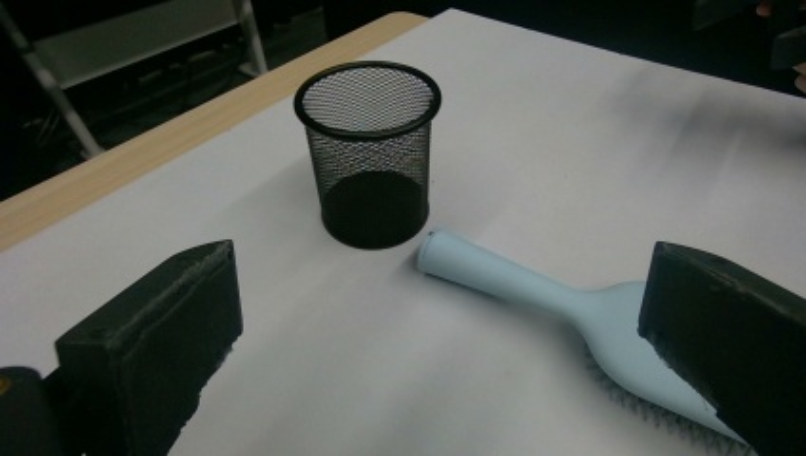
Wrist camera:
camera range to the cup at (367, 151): 9.1 inches
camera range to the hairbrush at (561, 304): 9.2 inches
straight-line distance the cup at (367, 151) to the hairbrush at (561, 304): 5.5 inches
